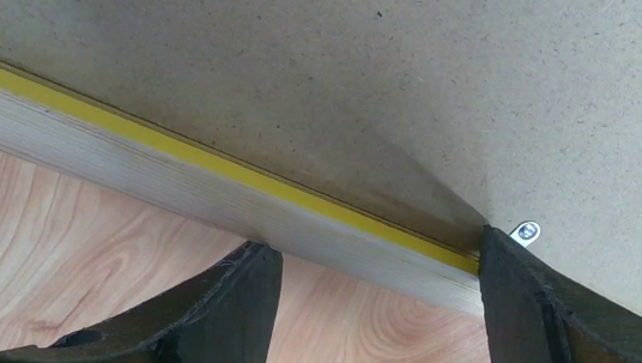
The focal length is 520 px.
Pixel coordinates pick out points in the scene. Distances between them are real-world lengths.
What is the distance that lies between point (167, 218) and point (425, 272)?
0.255 feet

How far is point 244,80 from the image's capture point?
0.415 ft

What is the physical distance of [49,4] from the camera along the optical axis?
0.381 ft

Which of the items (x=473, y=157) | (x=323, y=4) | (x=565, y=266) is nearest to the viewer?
(x=323, y=4)

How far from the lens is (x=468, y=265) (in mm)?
160

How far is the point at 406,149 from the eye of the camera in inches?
5.44

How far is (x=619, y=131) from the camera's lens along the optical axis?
5.38 inches

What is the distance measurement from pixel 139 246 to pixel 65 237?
2.0 centimetres

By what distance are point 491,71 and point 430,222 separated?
50 millimetres

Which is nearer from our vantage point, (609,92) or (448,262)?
(609,92)

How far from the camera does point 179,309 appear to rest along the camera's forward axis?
9.0cm

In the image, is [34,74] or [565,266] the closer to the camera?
[34,74]

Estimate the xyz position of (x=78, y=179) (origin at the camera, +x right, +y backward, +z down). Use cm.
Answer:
(-6.2, -14.2, -0.1)

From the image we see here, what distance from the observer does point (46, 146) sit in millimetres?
133

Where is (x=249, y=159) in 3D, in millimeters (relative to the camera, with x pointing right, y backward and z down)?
(-18, -139, -6)

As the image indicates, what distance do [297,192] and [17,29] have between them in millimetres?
73

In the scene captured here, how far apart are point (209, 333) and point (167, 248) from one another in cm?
7.6

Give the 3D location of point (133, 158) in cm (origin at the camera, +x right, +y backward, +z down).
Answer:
(-4.6, -13.4, -0.6)

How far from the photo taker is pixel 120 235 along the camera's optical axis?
6.04 inches

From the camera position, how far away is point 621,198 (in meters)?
0.150

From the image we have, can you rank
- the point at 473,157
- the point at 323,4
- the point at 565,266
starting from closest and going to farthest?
the point at 323,4, the point at 473,157, the point at 565,266

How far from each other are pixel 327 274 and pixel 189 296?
74 mm

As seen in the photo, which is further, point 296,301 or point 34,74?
point 296,301
